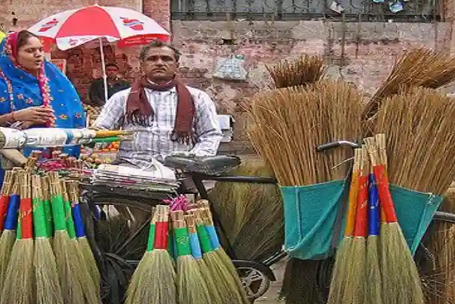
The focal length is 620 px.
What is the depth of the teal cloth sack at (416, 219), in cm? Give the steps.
Endpoints: (413, 189), (413, 255)
Actual span ≈ 28.7 cm
Span in the image = 255 - 189 = 66 px
Depth = focal length · actual span / span in the image = 620 · 28.7 / 66 = 269.6 cm
